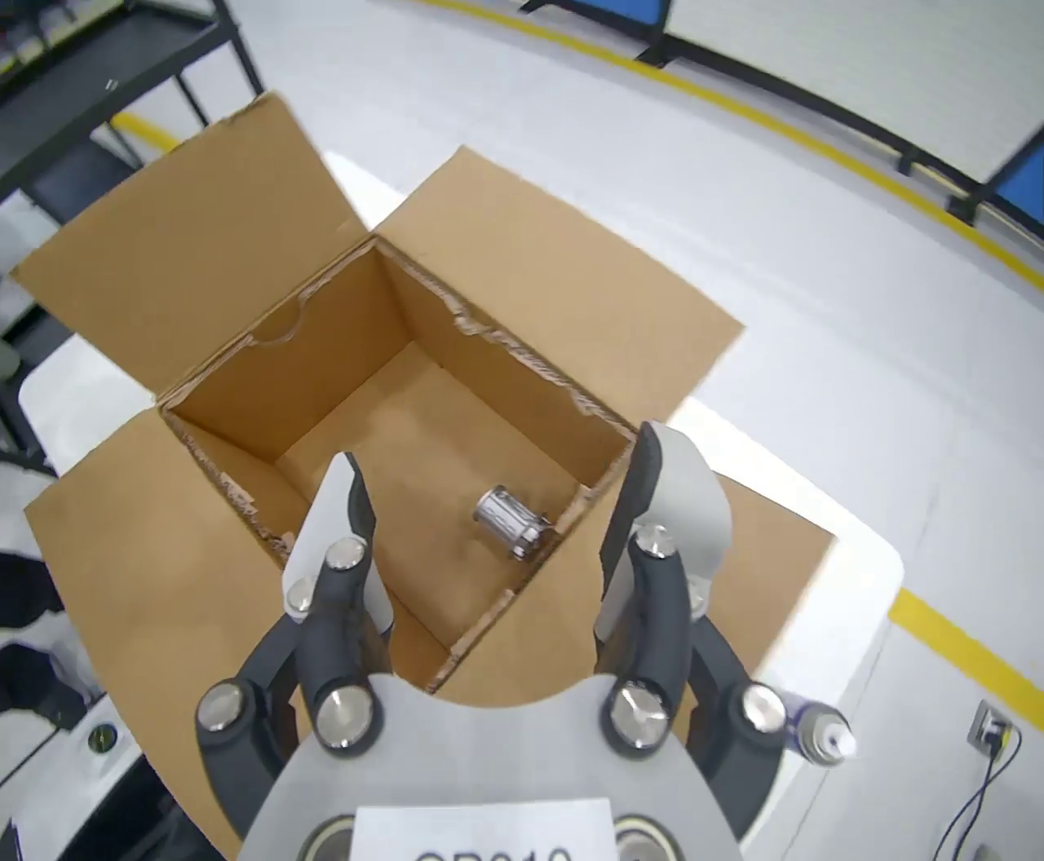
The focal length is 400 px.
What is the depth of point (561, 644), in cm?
22.9
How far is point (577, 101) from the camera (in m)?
1.678
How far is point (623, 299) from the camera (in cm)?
31.0
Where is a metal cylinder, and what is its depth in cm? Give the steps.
Location: (498, 509)
Edges: (485, 495), (538, 546)
Span in pixels = sqrt((538 - 485)^2 + (546 - 495)^2) = 74 px
True span: about 6.8 cm
Distance = focal length * true span / span in pixels = 400 * 6.8 / 74 = 36.8 cm
